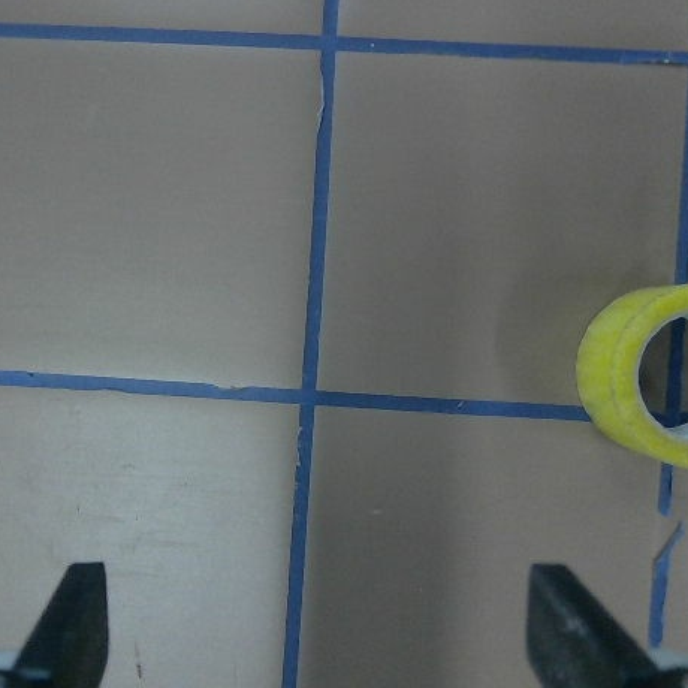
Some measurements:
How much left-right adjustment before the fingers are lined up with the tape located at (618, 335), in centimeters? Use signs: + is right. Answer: 19.9
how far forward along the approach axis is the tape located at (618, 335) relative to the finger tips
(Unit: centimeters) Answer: 25.0
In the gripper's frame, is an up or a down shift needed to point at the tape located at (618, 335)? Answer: up
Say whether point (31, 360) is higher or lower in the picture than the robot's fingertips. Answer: higher
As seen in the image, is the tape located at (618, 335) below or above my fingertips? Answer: above
